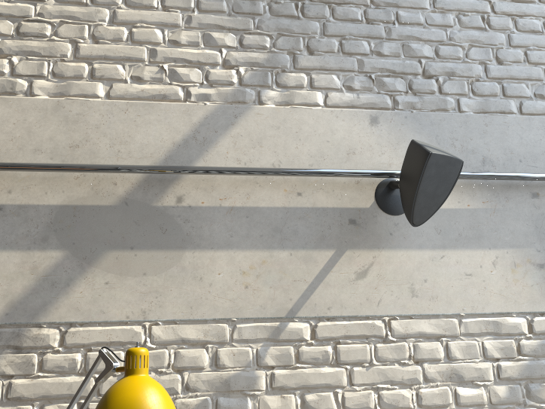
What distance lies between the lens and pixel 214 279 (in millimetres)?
2290

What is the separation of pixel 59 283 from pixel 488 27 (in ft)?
6.46

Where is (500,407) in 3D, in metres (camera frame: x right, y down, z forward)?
(0.79, 0.70, 2.34)

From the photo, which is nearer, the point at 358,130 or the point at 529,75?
the point at 358,130

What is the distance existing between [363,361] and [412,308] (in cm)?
26

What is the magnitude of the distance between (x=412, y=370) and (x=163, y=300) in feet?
2.89

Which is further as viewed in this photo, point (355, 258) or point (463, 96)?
point (463, 96)

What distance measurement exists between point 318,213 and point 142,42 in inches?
36.1

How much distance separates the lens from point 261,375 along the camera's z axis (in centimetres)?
224

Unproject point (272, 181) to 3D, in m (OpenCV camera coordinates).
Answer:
(0.00, -0.09, 2.41)

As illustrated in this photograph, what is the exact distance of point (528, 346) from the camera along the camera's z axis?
7.89 feet

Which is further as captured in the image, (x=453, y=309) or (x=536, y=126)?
(x=536, y=126)

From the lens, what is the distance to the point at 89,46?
2.44m

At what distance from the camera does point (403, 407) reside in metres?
2.28

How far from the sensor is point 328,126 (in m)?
2.51

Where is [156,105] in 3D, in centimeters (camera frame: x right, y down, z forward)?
(-42, -36, 242)

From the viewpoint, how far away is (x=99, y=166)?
2272mm

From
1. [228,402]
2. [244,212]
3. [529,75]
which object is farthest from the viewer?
[529,75]

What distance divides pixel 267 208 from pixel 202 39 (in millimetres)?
707

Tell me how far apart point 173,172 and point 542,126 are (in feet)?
4.88

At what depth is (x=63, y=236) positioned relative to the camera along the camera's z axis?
88.5 inches

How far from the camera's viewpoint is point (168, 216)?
2320 mm

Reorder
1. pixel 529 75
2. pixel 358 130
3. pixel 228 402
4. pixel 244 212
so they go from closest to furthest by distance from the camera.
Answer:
pixel 228 402
pixel 244 212
pixel 358 130
pixel 529 75
